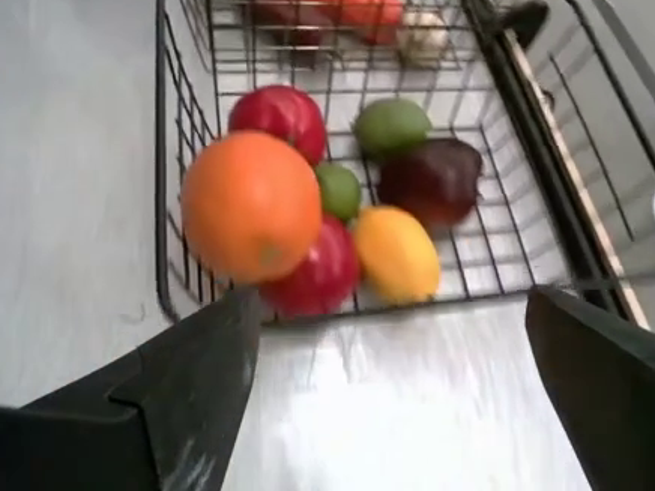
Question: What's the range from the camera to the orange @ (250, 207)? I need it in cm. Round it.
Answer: 23

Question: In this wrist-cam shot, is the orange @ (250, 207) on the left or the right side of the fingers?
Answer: left

